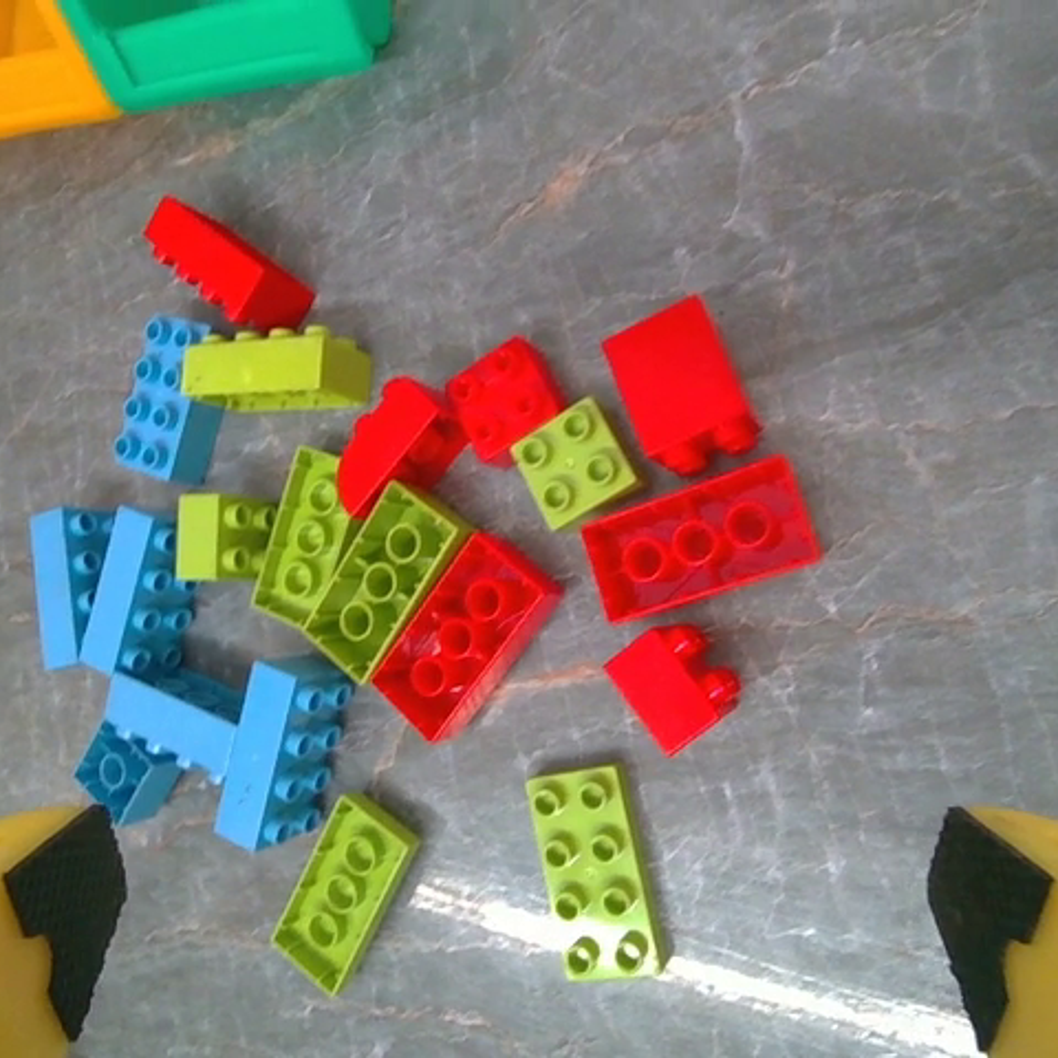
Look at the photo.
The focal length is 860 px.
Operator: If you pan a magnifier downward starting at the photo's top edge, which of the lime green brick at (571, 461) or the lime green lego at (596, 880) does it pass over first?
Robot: the lime green brick
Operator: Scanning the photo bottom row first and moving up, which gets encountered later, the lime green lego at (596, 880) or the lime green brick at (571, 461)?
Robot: the lime green brick
